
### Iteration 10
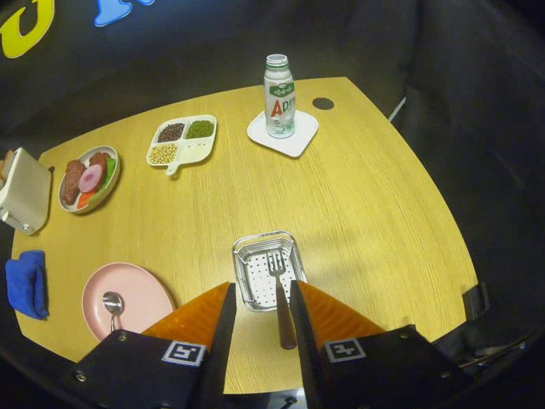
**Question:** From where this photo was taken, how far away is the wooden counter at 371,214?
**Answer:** 37.6 cm

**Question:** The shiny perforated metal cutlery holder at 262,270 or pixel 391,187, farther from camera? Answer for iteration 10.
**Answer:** pixel 391,187


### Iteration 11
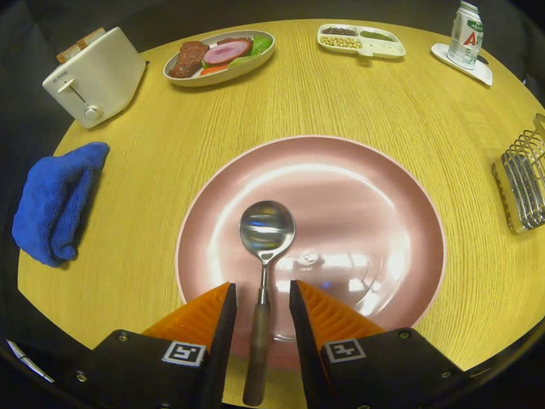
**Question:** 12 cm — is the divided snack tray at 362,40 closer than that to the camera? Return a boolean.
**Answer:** false

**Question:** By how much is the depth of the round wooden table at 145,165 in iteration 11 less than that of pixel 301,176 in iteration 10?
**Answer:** 17.2 cm

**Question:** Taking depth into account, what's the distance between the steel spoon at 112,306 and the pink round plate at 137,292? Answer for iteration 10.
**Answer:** 6.9 cm

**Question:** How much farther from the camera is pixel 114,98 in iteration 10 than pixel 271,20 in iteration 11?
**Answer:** 7.5 cm

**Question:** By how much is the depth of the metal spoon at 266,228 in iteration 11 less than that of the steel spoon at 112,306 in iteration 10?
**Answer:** 10.9 cm

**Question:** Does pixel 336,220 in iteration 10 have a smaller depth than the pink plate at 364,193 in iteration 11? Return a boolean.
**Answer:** false

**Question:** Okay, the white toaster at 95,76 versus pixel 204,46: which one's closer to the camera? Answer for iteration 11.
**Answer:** the white toaster at 95,76

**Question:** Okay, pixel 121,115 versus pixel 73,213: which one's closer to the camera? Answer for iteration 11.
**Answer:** pixel 73,213

